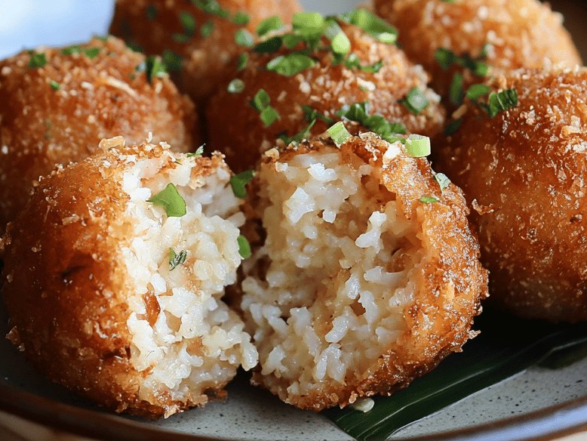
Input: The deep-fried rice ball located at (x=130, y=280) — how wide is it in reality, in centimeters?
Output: 5.1
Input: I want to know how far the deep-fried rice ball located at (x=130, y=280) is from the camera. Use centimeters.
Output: 27.3
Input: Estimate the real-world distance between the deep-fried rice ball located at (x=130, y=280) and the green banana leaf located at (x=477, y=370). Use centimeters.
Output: 7.3
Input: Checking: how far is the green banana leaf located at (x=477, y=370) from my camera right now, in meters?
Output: 0.297
